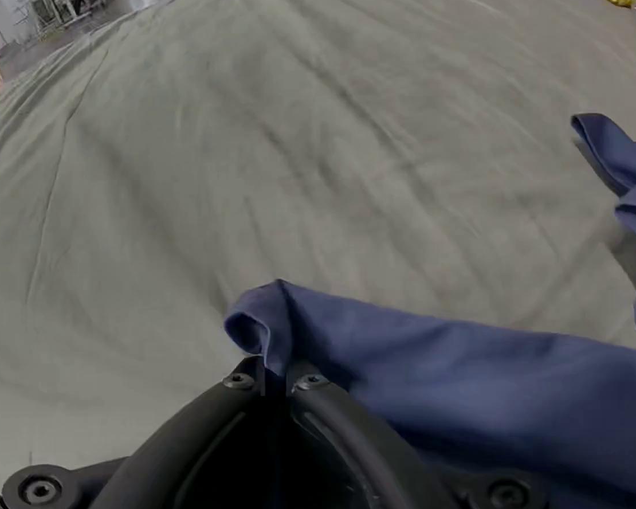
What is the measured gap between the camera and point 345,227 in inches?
5.45

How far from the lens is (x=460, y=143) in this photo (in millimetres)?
161

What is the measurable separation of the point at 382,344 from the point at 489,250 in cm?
6.2

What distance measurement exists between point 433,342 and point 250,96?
0.610 feet

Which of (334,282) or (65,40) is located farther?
(65,40)

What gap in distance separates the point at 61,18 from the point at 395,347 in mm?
5841

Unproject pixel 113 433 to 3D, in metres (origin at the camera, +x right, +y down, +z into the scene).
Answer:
(-0.073, 0.071, 0.095)

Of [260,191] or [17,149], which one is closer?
[260,191]

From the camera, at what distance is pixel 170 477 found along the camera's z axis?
0.053 m

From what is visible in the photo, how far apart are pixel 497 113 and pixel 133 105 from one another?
0.270m

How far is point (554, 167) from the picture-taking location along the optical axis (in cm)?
14.9

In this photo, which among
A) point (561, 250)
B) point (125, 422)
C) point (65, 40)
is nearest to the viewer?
point (125, 422)

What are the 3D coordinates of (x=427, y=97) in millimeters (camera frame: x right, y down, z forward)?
(72, -97, 185)

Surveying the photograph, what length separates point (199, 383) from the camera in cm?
10.7

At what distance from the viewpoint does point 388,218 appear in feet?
0.458

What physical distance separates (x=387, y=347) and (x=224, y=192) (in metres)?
0.104

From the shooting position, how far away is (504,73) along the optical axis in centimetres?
19.8

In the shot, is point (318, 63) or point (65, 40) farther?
point (65, 40)

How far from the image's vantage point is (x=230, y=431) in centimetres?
7.1

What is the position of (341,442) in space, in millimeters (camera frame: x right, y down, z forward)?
(7, 45, 70)

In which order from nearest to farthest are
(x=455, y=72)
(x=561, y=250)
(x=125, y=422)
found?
(x=125, y=422) → (x=561, y=250) → (x=455, y=72)

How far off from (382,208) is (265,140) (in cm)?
7.9

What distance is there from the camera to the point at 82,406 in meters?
0.100
